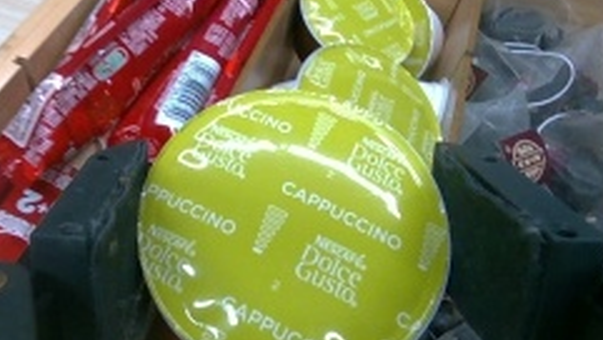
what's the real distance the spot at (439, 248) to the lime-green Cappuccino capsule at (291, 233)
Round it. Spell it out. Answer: Two centimetres.
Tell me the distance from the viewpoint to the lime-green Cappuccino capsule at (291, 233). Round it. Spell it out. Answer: Eight centimetres.
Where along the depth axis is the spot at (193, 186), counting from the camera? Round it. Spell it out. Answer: Eight centimetres.
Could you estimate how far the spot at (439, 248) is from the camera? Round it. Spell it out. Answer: Eight centimetres.
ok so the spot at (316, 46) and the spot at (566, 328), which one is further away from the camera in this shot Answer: The spot at (316, 46).
